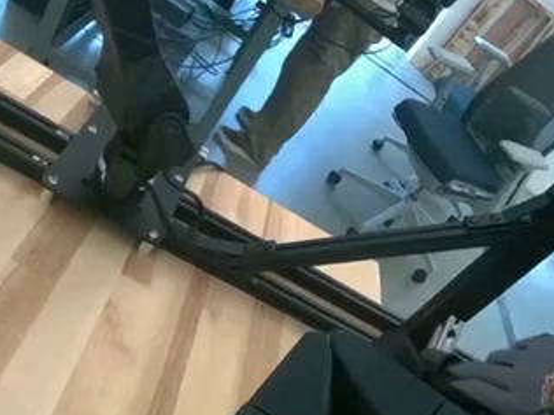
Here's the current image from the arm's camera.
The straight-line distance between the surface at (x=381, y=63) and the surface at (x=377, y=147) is 1.323 m.
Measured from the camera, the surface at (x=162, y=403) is 0.454 m away.
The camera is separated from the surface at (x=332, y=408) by 0.082 m.
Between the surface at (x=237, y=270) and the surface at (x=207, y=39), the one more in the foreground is the surface at (x=237, y=270).
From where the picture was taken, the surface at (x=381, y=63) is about 4.445 m away.
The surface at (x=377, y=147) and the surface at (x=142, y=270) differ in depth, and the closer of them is the surface at (x=142, y=270).
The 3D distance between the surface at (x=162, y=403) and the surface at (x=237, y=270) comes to 0.178 m.
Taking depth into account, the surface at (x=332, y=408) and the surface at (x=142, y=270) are 0.487 m apart.
